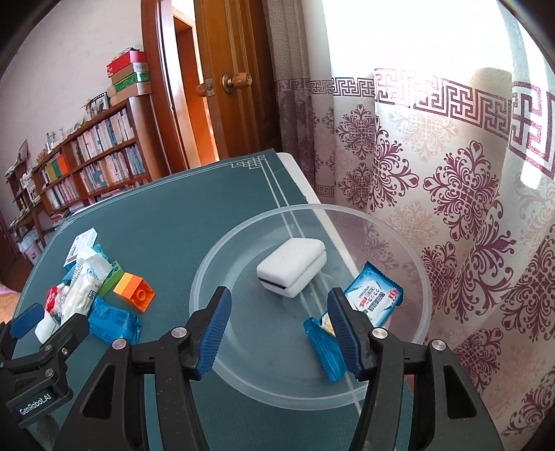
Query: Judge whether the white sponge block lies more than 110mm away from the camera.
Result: yep
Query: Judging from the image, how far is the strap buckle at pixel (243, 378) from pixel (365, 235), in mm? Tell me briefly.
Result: I can't spot any strap buckle.
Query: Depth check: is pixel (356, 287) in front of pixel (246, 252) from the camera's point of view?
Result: yep
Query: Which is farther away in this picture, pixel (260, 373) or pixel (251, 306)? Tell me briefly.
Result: Between pixel (260, 373) and pixel (251, 306), the more distant from the lens is pixel (251, 306).
